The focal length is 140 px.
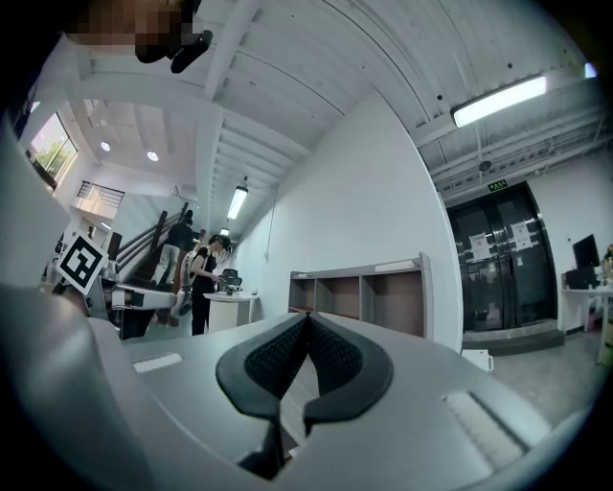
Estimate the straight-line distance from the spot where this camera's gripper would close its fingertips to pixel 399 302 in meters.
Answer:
0.61

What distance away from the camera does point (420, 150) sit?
142.6 cm

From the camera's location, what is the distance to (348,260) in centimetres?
82.5

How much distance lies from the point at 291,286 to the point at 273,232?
3.740 feet

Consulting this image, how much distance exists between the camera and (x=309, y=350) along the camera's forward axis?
0.321 feet

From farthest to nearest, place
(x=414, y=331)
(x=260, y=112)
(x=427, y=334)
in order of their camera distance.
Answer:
1. (x=260, y=112)
2. (x=414, y=331)
3. (x=427, y=334)

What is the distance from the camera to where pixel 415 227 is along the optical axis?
0.55m

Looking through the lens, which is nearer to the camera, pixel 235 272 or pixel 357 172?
pixel 357 172

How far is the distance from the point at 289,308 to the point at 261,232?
185.1cm

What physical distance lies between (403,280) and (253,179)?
8.509 feet

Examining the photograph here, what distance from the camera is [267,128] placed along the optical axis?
129.1cm

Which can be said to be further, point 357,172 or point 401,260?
point 357,172

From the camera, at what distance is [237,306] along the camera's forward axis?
1.32 meters

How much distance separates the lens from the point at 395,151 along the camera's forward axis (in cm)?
69.4

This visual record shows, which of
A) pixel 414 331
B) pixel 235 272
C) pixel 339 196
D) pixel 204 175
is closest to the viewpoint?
pixel 414 331

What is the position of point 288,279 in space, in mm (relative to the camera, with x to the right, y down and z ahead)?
(-191, 368, 1347)

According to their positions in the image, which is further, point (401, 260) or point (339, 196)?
point (339, 196)

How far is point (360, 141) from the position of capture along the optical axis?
95.8 centimetres

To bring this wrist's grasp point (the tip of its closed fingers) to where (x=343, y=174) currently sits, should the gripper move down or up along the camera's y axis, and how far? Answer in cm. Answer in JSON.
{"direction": "up", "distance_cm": 57.1}

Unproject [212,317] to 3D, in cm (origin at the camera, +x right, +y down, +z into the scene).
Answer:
(-92.8, 73.8, 114.1)

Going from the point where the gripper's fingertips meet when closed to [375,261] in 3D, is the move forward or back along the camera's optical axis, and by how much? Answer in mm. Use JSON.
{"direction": "forward", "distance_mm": 570}

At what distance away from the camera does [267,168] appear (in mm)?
2123

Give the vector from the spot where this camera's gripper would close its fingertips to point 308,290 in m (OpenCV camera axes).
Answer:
(0.008, 0.306, 0.918)

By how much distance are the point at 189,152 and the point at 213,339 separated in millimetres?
3613

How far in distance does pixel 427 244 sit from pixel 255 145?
7.016 ft

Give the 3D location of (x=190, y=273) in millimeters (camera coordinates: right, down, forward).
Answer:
(-1350, 373, 1354)

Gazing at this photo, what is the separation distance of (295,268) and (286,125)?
63.23 inches
